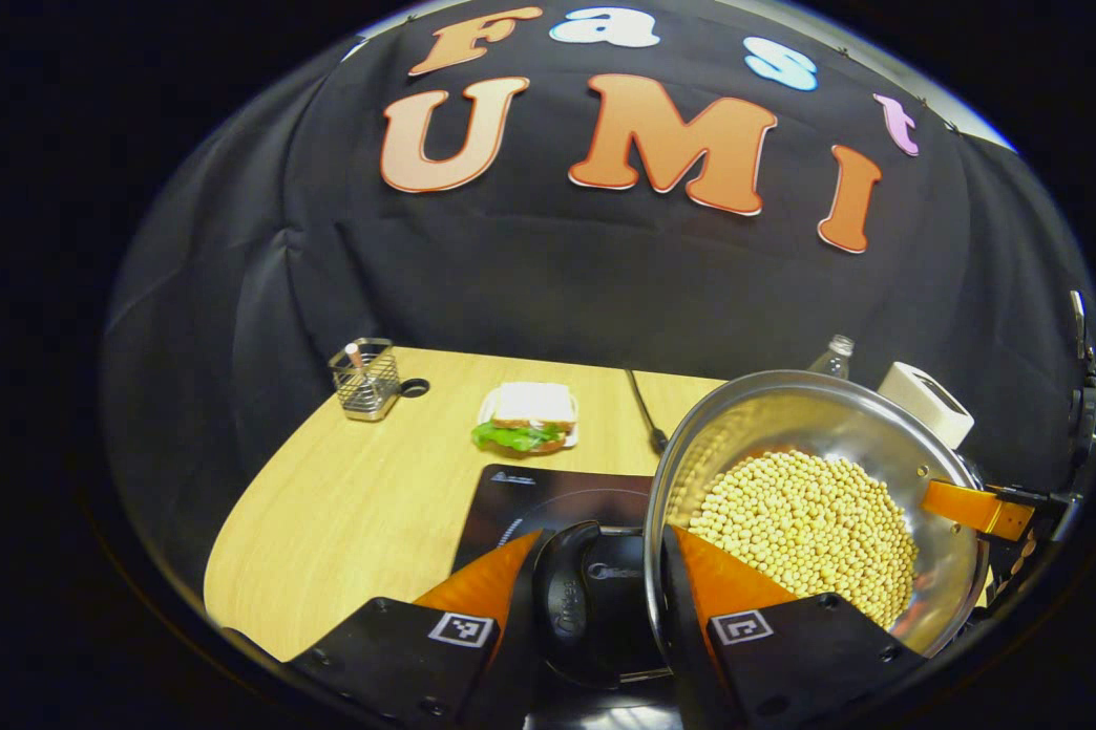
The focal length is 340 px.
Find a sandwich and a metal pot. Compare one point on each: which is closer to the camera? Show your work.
Sandwich: pixel (534, 417), depth ≈ 41.1 cm
Metal pot: pixel (800, 410), depth ≈ 20.9 cm
Compare the depths: 20.9 < 41.1
Closer to the camera: metal pot
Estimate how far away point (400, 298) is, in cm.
64.0
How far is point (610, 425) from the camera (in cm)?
47.3
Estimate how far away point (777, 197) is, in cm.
49.9
